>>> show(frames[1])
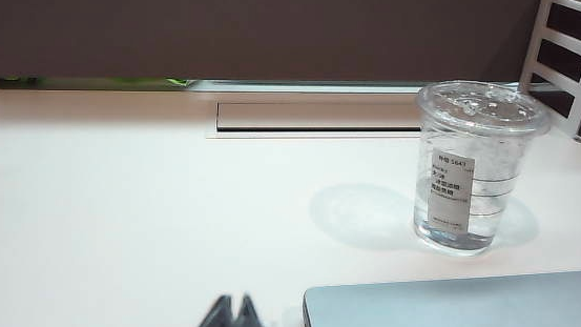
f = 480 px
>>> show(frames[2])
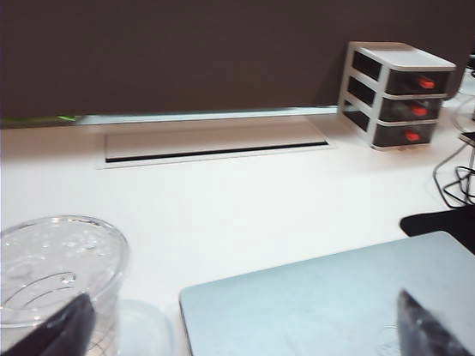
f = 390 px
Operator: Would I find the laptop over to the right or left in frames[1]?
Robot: Right
